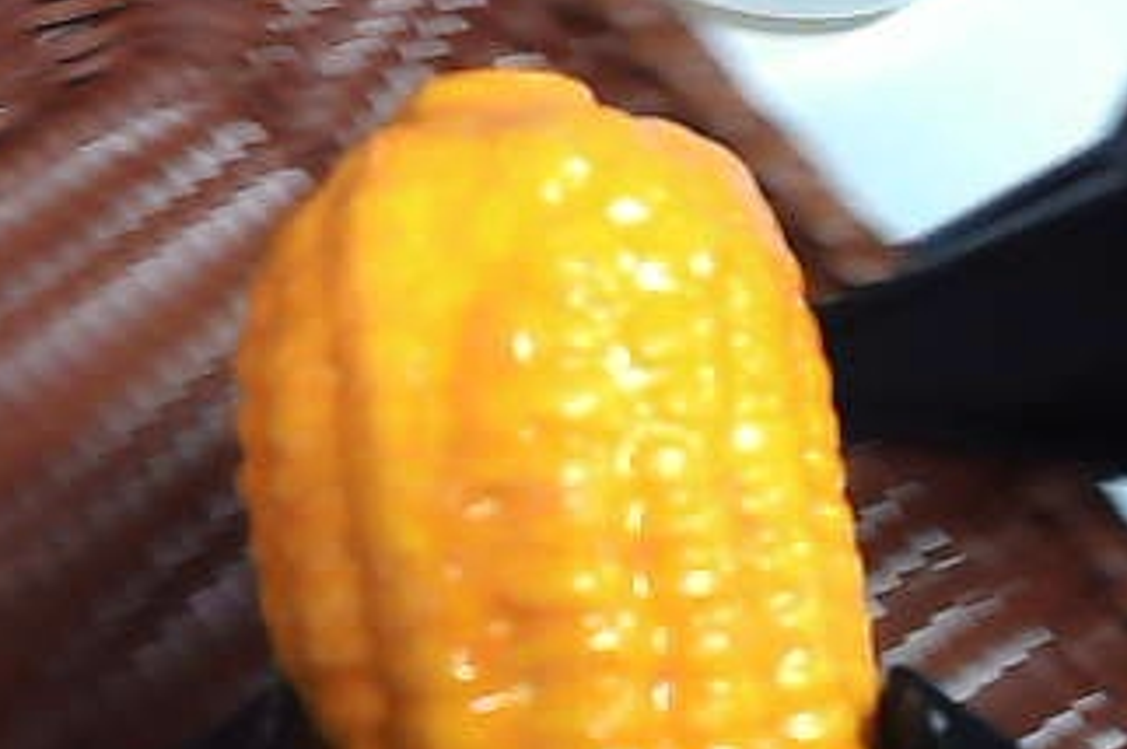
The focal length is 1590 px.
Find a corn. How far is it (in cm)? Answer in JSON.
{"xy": [561, 575], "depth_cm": 11.1}
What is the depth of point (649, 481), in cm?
11.3
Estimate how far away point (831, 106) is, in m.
0.50
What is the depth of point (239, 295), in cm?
33.9
